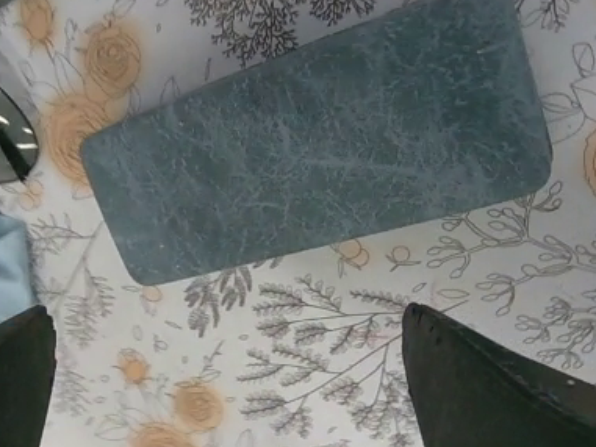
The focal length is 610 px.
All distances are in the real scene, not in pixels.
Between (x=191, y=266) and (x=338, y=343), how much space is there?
0.078 meters

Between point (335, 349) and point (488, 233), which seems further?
point (335, 349)

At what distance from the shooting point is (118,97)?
25.8cm

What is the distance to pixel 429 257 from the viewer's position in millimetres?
247

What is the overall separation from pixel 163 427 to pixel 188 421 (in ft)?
0.056

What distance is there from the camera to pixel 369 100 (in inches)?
7.78

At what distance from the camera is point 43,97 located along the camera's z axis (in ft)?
0.878

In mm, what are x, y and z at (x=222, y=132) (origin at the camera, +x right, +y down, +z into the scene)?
(-26, -32, 213)

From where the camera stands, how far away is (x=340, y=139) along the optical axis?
0.204 m

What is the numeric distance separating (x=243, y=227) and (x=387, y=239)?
61 mm

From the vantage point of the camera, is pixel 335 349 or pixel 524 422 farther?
pixel 335 349

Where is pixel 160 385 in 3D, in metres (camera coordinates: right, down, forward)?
(-0.071, 0.083, 0.306)

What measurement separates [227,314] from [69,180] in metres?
0.097

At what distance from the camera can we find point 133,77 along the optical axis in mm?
253

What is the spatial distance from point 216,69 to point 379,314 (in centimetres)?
12.1

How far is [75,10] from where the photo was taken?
250mm

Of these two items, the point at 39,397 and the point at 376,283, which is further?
the point at 376,283

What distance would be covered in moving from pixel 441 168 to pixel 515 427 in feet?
0.382

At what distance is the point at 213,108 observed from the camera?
0.694 ft

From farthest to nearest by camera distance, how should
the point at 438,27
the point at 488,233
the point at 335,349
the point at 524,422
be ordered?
the point at 335,349
the point at 488,233
the point at 438,27
the point at 524,422

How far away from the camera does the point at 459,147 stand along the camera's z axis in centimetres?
19.6

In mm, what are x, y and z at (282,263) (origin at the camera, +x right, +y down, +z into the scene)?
(-7, 17, 265)

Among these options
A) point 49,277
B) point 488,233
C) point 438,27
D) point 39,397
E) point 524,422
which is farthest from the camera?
point 49,277
